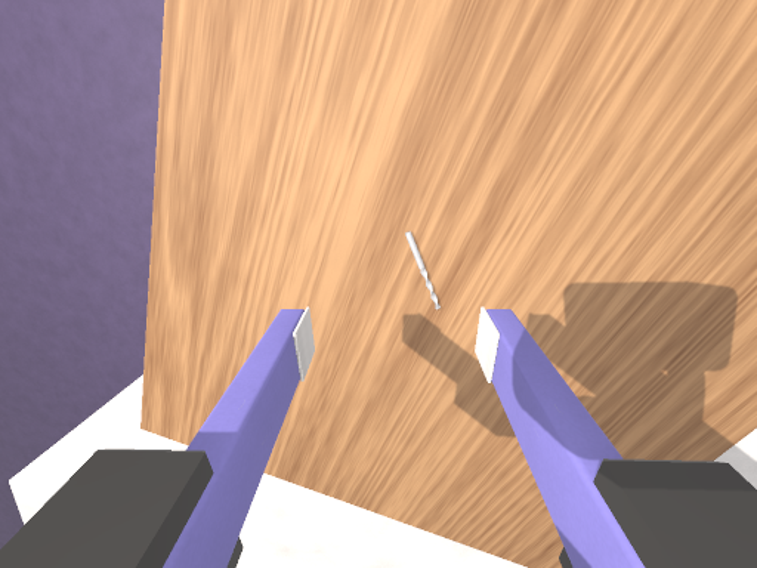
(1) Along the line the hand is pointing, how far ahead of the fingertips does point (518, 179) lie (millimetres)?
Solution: Close to 62 mm.
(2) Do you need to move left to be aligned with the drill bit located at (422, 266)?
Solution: No.
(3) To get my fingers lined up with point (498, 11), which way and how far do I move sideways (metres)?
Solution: Best guess: 0.042 m right.
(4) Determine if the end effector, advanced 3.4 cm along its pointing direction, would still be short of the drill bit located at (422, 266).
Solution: Yes.
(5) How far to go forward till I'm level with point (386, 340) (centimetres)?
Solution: Roughly 6.2 cm ahead of the tips.
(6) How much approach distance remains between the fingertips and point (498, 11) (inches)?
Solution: Close to 2.6 in.
